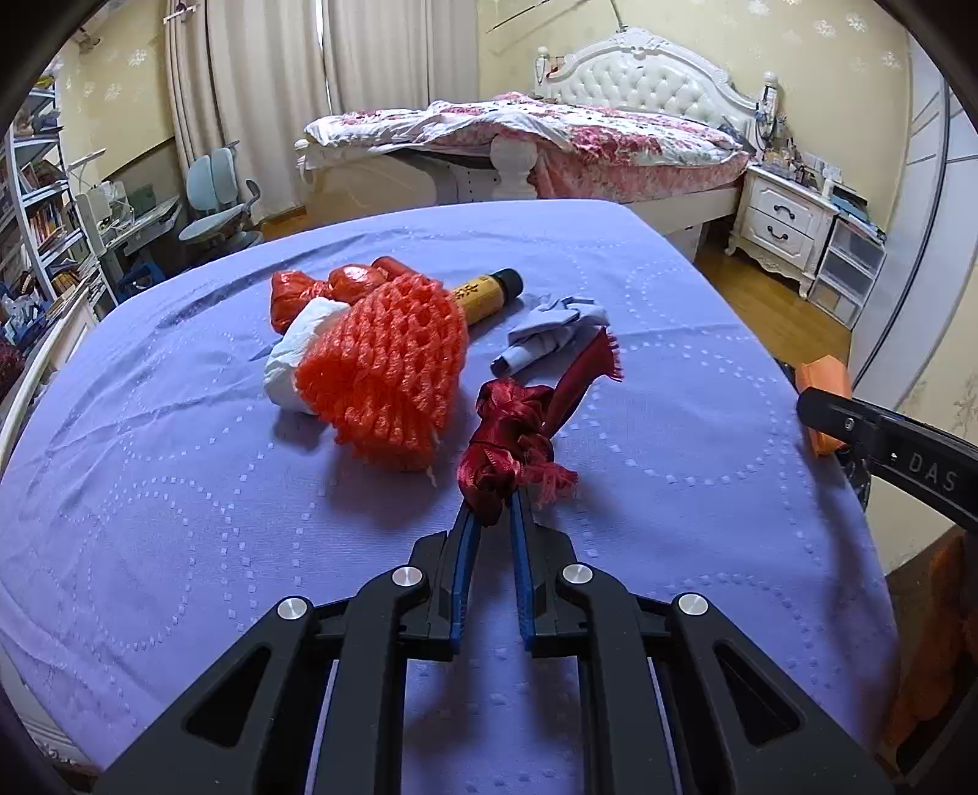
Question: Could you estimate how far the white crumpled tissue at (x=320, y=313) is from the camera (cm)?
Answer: It's about 16.8cm away.

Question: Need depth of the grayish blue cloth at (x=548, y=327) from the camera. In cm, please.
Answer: It's roughly 17.8cm from the lens.

